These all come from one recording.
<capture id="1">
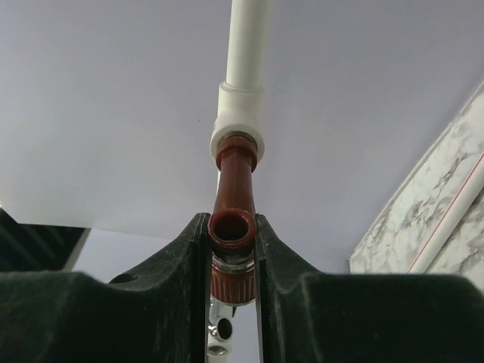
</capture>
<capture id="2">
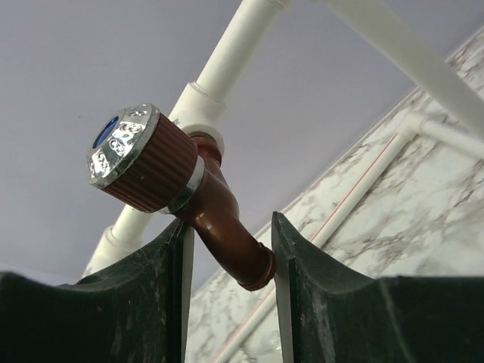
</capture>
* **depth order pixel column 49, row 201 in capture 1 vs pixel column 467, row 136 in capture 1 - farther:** pixel column 49, row 201 in capture 1
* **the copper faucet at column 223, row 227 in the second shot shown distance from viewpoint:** 119mm
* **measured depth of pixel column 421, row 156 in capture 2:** 481mm
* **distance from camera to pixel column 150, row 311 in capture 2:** 83mm
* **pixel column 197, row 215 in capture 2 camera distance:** 116mm
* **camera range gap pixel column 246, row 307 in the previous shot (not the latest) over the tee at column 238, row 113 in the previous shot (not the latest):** 741mm
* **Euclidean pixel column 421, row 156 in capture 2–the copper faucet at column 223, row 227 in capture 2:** 473mm
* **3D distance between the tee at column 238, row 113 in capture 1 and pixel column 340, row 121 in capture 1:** 457mm
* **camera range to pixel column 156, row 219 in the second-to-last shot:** 961mm
